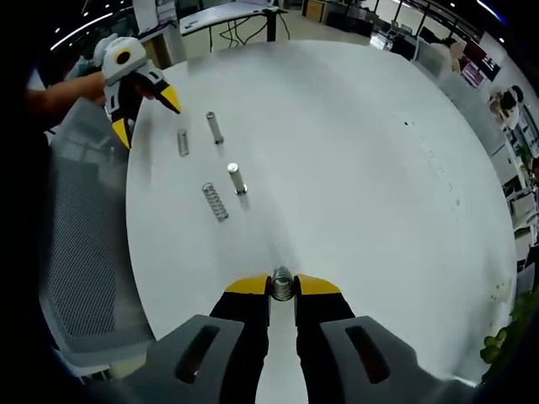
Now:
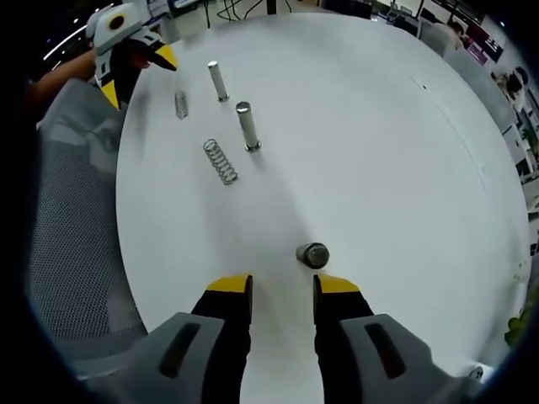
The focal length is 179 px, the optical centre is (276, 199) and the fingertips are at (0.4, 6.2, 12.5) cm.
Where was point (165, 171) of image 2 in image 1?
[170, 203]
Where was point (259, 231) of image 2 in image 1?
[244, 257]
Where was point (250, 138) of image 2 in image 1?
[239, 186]
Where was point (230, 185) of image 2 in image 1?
[222, 221]
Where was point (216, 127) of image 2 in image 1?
[212, 169]
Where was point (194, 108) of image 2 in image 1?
[194, 147]
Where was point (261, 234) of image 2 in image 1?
[245, 259]
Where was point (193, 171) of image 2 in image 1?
[193, 206]
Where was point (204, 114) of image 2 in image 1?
[202, 155]
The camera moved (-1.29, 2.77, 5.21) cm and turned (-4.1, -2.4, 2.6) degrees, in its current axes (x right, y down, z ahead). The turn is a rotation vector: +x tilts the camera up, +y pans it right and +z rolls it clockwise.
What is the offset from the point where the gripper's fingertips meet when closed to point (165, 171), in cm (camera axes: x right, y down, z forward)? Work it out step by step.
In image 1: (170, 203)
Lens distortion: too large to triangulate
Depth by eye ≈ 17.3 cm
Right of the camera ≈ -12.6 cm
Down from the camera ≈ -3.2 cm
From the fingertips = (right, down, depth) - fingertips = (-12.6, -3.2, 17.3) - (0.4, 6.2, 12.5) = (-13.0, -9.4, 4.8) cm
Would the fingertips close on that exact spot? no
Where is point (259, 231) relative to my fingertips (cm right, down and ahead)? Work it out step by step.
In image 1: (244, 257)
Lens distortion: too large to triangulate
Depth by eye ≈ 15.0 cm
Right of the camera = (x - centre x) * depth / focal length = (259 - 276) * 15.0 / 179 = -1.4 cm
Down from the camera = (y - centre y) * depth / focal length = (231 - 199) * 15.0 / 179 = 2.7 cm
From the fingertips = (right, down, depth) - fingertips = (-1.4, 2.7, 15.0) - (0.4, 6.2, 12.5) = (-1.8, -3.5, 2.5) cm
Would the fingertips close on that exact spot? no
